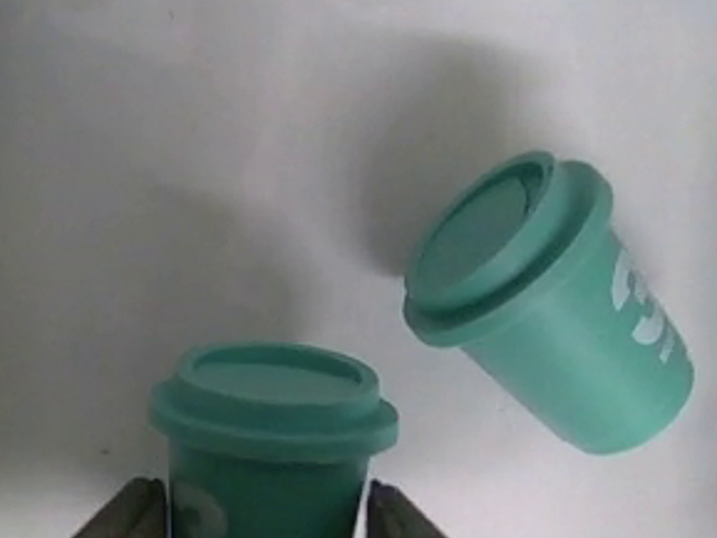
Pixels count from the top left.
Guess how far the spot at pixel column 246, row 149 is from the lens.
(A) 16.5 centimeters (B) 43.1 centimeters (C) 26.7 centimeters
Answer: (A) 16.5 centimeters
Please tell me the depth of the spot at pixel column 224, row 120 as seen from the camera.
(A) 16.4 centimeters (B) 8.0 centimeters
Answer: (A) 16.4 centimeters
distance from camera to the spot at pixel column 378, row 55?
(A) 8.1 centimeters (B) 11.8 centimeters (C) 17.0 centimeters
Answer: (C) 17.0 centimeters
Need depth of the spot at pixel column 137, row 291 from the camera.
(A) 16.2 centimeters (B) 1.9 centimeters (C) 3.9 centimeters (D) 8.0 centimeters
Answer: (A) 16.2 centimeters
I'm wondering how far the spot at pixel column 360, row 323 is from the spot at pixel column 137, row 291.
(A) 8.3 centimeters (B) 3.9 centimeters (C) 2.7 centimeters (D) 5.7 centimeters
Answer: (B) 3.9 centimeters
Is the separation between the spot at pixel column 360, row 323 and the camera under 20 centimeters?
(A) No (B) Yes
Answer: (B) Yes
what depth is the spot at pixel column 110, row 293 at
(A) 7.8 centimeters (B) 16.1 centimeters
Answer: (B) 16.1 centimeters
